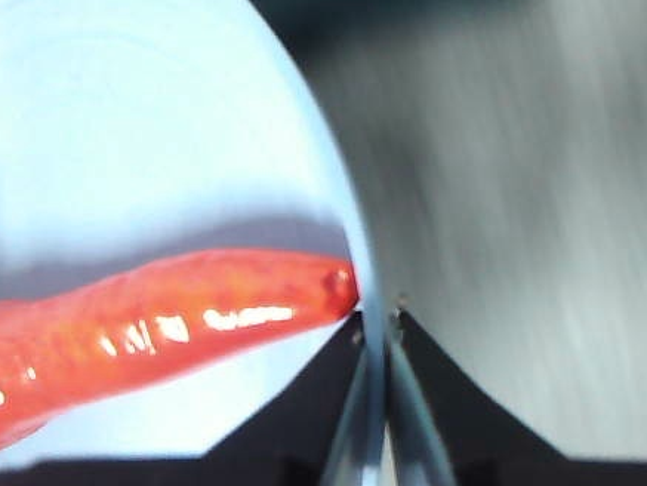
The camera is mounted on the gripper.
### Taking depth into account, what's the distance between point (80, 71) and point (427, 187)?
I'd say 100 mm.

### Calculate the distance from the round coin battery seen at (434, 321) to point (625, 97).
I don't see any round coin battery in this image.

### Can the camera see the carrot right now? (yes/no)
Yes

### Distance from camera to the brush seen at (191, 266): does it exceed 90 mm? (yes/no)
I don't see a brush.

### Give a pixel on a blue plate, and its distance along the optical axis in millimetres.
(73, 68), 175 mm

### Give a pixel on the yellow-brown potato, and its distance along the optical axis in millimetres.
The camera can't see the yellow-brown potato from here.

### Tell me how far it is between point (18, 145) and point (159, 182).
~47 mm

